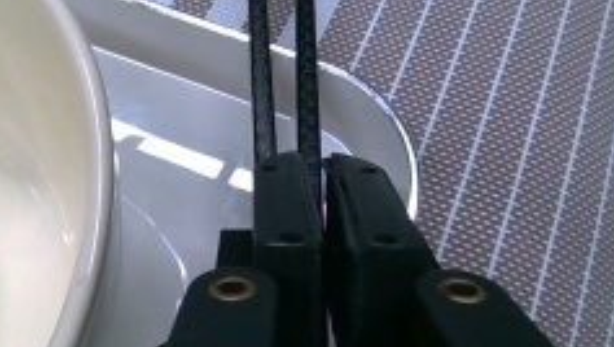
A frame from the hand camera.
<question>In terms of distance to the camera, which is greater: point (x=11, y=45) or point (x=558, y=138)?</question>
<answer>point (x=558, y=138)</answer>
<question>Is the striped placemat at pixel (x=550, y=40) nearer to the point the photo was taken from than the grey tray at pixel (x=239, y=172)?</question>
<answer>no</answer>
<question>From where this photo was taken, how far away is point (x=242, y=110)? [mm] Roughly is fine. Say it as you would aloud.</question>
<answer>one hundred fifty-one millimetres</answer>
<question>Please identify which of point (x=509, y=288) and point (x=237, y=24) is nearest the camera.</question>
<answer>point (x=509, y=288)</answer>
